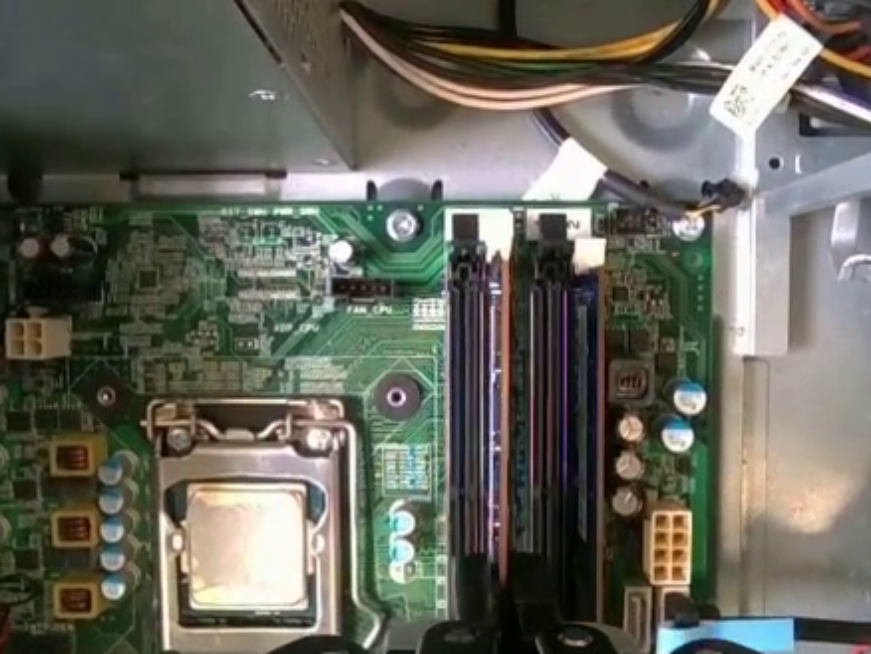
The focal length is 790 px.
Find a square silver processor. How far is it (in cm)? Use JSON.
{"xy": [245, 557], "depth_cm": 19.9}
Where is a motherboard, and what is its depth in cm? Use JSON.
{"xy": [130, 448], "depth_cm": 20.2}
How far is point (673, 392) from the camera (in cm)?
19.4
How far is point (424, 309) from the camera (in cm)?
20.0
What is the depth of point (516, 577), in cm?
15.1
